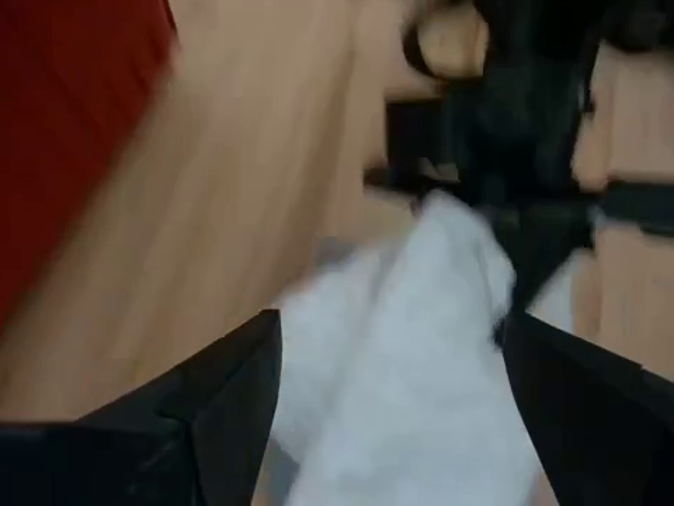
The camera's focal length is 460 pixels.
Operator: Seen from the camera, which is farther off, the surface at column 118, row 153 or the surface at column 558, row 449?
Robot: The surface at column 118, row 153
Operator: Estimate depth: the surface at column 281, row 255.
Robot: 44.6 centimetres
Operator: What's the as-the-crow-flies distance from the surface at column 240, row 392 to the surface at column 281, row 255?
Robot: 37.1 centimetres
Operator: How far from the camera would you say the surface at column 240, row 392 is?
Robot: 7.8 centimetres
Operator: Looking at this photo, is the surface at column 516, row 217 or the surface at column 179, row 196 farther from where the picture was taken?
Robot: The surface at column 179, row 196
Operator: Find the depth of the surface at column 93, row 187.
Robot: 44.5 centimetres
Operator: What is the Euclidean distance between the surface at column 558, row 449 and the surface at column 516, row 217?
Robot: 16.3 centimetres
